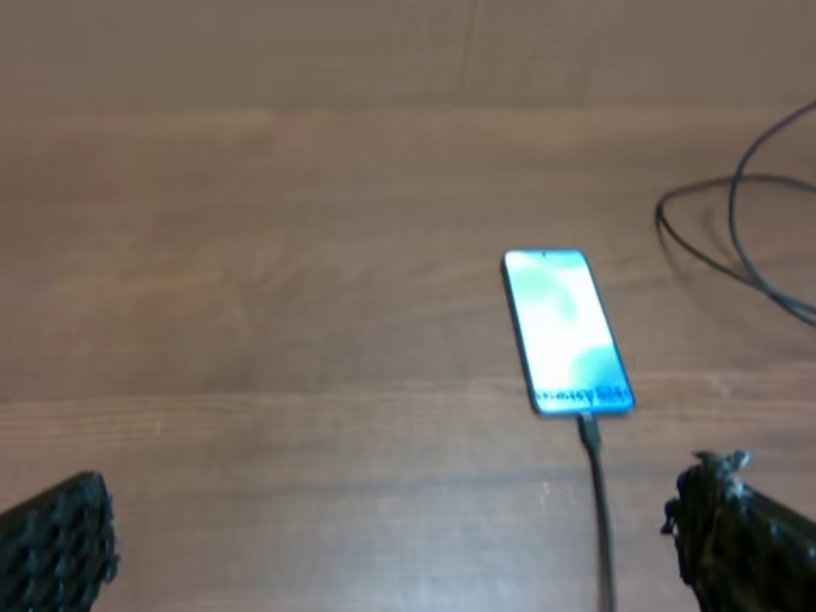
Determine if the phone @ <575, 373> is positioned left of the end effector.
no
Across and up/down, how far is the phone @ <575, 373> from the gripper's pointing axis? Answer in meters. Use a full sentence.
In the end effector's frame, pointing the fingers straight at the phone @ <575, 373> calls for a shift of 0.15 m right and 0.16 m down.
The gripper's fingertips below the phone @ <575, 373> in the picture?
Yes.
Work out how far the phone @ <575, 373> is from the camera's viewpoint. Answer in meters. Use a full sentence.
In camera coordinates, the phone @ <575, 373> has a depth of 0.42 m.
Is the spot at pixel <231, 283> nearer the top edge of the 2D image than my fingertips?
Yes.
